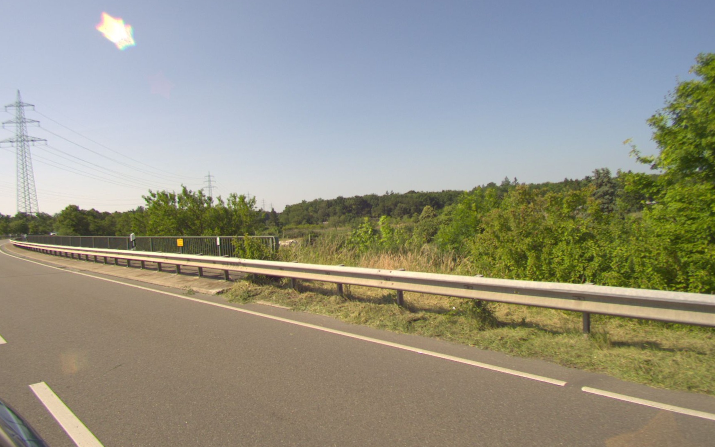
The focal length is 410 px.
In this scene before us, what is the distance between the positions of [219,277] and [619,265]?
8905 millimetres

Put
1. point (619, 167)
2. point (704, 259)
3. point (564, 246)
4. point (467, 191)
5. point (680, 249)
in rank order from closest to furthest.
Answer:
point (680, 249) < point (704, 259) < point (564, 246) < point (619, 167) < point (467, 191)

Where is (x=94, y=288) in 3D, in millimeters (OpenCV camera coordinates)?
(-6870, 1656, 10375)

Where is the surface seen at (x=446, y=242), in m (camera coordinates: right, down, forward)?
(2.72, 0.56, 12.75)

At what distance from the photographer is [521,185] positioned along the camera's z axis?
27.6ft

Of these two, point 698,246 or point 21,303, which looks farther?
point 21,303

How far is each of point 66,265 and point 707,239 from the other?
21471mm

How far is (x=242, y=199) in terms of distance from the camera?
30990 mm

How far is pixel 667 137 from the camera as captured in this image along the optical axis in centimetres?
733

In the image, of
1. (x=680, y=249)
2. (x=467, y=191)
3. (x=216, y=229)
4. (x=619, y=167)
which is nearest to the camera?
(x=680, y=249)

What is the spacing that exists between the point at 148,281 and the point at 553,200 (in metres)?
10.6

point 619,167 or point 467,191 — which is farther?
point 467,191

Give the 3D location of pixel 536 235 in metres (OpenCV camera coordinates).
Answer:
(3.67, 0.23, 8.61)

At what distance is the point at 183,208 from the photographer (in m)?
29.7

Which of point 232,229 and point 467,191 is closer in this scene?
point 467,191

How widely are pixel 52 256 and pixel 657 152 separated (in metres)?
28.5

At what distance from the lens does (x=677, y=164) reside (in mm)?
7528

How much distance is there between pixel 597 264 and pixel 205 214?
2844cm

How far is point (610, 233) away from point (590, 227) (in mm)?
393

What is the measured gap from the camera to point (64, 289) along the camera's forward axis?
33.9 ft

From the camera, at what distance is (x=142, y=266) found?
1471 centimetres

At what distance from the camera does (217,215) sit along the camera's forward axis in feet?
99.2

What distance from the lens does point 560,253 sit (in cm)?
851
